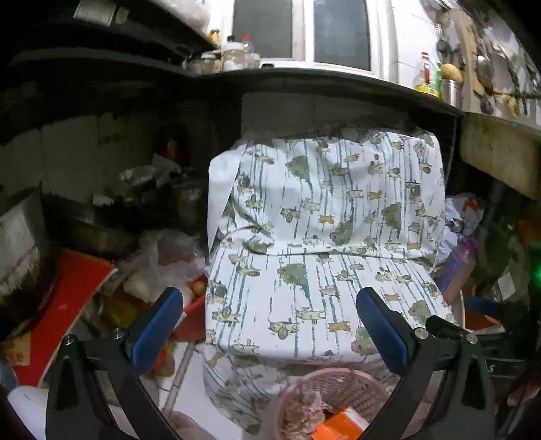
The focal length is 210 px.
how much deeper in the frame is the spot at column 390, row 257 than the spot at column 255, row 366
The spot at column 390, row 257 sits 12 centimeters further back.
Say which is more distant from the camera: the spot at column 147, row 180 or the spot at column 424, row 140.
Farther: the spot at column 147, row 180
At what distance from the camera does the spot at column 228, row 331 appear?
32 centimeters, roughly.
In three-dimensional space, how far apart are the spot at column 255, row 366 and the spot at column 164, row 227?
Somewhere around 45 centimeters.
Estimate how far from the lens the spot at column 164, row 227 is.
56 centimeters or so.
How far is the spot at column 193, row 60 from where the picture was taken?
The spot at column 193, row 60 sits about 45 centimeters away.
Say how far the spot at column 228, row 331 is from the spot at column 147, row 180.
Just about 49 centimeters.
